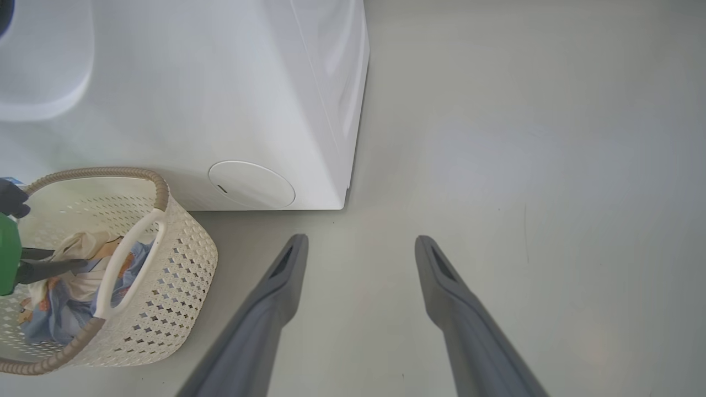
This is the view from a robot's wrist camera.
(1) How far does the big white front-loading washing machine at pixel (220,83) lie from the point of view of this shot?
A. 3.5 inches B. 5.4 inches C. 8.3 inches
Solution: C.
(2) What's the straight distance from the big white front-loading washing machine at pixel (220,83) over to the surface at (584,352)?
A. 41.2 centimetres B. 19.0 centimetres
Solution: A.
